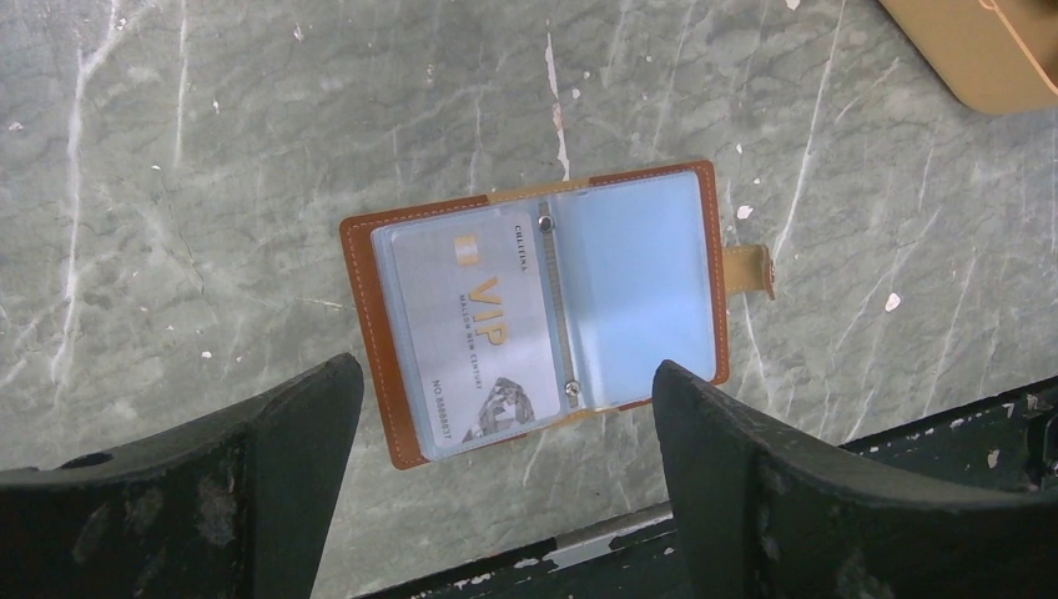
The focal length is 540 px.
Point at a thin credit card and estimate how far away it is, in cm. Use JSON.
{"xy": [468, 267], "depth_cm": 20.8}
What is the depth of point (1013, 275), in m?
0.30
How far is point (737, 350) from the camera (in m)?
0.26
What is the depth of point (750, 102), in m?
0.24
